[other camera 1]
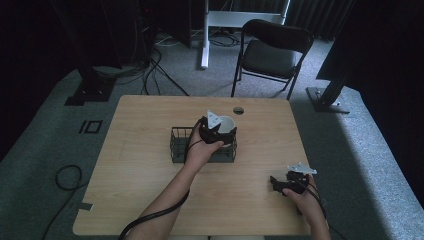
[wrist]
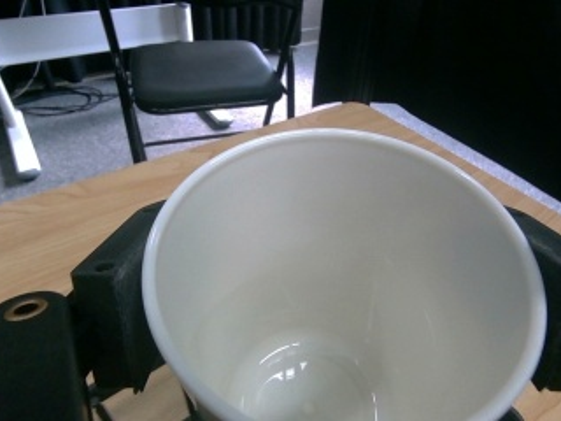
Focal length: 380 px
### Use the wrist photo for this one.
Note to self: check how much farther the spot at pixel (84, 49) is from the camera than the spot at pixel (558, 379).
Approximately 1.56 m

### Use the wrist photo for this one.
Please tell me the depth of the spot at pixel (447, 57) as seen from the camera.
Approximately 1.20 m

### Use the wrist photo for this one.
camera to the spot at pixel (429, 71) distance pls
Approximately 1.27 m

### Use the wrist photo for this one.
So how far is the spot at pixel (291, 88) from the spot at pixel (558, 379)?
Approximately 1.01 m

